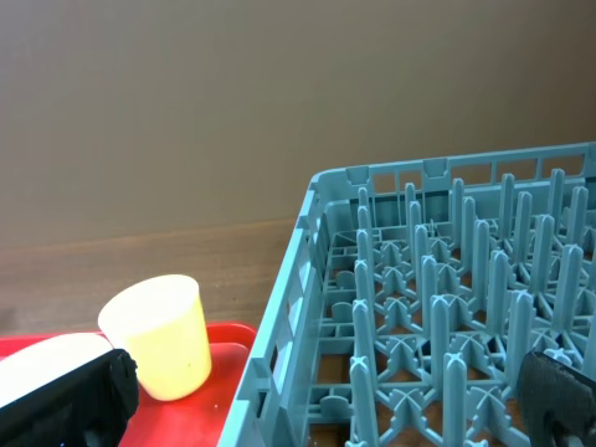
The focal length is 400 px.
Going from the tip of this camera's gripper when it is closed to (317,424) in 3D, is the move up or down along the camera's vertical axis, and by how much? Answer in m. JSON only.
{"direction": "down", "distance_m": 0.110}

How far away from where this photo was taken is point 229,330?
39.9cm

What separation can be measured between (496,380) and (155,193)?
1.781 ft

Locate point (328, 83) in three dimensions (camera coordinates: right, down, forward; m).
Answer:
(0.042, -0.187, 0.538)

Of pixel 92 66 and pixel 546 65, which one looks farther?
pixel 92 66

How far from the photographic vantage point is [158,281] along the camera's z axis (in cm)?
36.4

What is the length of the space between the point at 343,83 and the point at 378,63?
0.05 metres

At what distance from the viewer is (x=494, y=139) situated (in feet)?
1.76

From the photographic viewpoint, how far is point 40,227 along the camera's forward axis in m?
0.71

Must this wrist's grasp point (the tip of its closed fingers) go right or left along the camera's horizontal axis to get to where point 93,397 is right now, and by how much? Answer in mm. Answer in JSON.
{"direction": "left", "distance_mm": 46}

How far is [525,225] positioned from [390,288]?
15.1 centimetres

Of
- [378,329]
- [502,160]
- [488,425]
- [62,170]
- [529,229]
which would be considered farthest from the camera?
[62,170]

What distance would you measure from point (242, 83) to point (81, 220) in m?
0.36

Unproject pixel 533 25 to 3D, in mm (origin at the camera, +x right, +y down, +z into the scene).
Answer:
(290, -244, 471)

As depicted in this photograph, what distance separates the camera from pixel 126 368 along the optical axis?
0.09 metres

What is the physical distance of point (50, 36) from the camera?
1.863ft

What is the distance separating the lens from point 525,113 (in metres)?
0.52

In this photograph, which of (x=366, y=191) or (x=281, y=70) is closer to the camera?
(x=366, y=191)

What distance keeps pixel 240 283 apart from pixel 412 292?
0.21m

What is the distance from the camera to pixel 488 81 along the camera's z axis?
1.662 ft

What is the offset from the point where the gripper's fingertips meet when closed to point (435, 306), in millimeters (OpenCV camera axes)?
(80, 17, 153)

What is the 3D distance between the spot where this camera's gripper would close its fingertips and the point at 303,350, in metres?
0.21

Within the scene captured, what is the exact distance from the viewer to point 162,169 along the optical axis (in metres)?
0.63

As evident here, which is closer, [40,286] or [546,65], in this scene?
[546,65]

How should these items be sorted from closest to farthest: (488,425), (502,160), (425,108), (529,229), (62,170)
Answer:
(488,425) < (529,229) < (502,160) < (425,108) < (62,170)

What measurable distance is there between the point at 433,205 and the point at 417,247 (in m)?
0.15

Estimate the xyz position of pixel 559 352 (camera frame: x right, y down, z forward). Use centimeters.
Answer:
(19.1, 9.4, 27.9)
